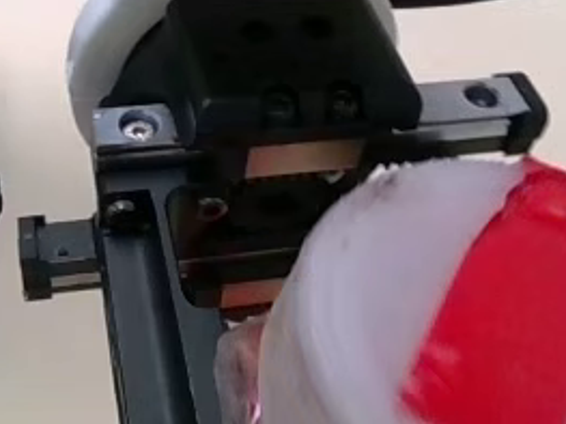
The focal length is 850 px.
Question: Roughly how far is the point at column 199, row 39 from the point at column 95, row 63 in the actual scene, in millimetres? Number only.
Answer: 28

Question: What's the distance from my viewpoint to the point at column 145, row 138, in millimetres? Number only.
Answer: 126

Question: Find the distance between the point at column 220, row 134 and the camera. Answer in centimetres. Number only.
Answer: 12.2

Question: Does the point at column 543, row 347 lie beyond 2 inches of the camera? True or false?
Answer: True

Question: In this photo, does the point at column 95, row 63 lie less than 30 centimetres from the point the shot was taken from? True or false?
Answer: True

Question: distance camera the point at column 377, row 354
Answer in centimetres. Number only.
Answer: 7.0

